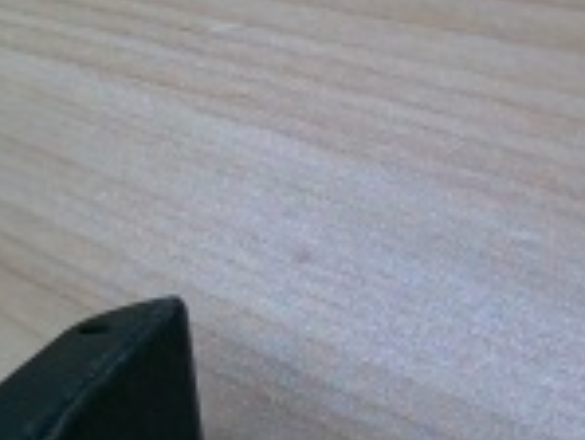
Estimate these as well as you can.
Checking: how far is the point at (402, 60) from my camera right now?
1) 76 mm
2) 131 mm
2) 131 mm
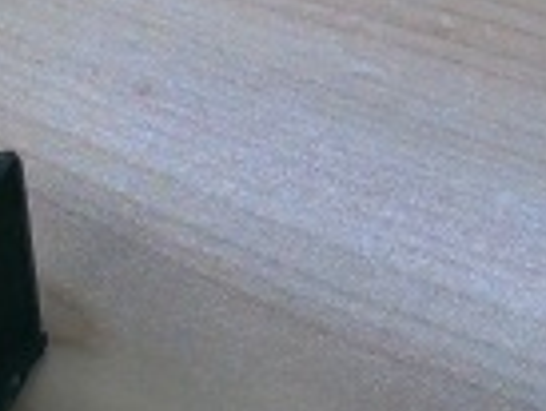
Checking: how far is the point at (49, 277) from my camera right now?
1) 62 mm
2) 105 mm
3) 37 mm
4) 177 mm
2) 105 mm
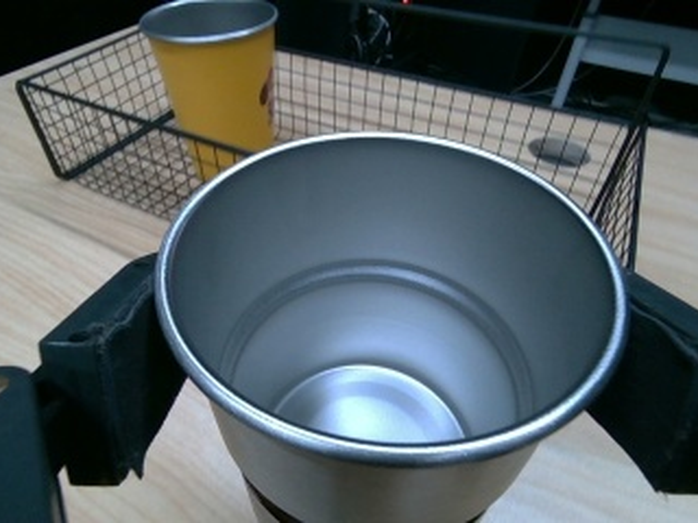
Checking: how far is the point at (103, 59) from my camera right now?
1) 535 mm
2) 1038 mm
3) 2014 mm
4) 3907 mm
1) 535 mm
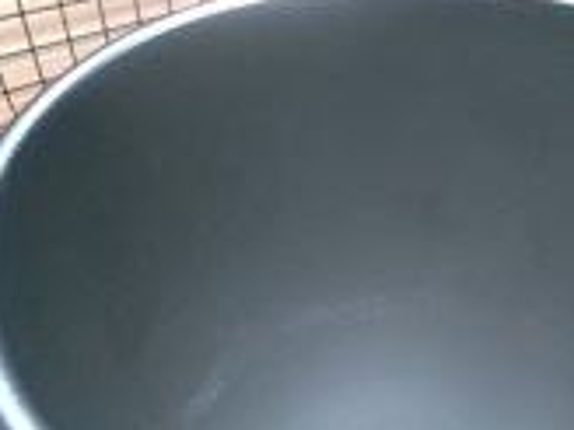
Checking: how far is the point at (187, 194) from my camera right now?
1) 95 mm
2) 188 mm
1) 95 mm
